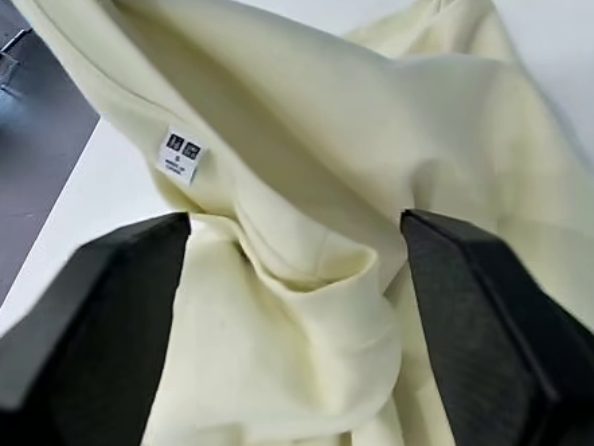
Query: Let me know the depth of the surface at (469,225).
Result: The surface at (469,225) sits about 8.1 centimetres away.
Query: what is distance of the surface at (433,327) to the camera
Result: Its depth is about 8.1 centimetres.
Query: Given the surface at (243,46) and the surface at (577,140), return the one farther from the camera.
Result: The surface at (577,140) is more distant.
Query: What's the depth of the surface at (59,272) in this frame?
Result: It's 6.9 centimetres away.
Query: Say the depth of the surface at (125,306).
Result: I'd estimate 7.1 centimetres.
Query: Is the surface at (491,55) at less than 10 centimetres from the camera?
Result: No.
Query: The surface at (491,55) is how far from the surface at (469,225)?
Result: About 18.1 centimetres, straight-line.
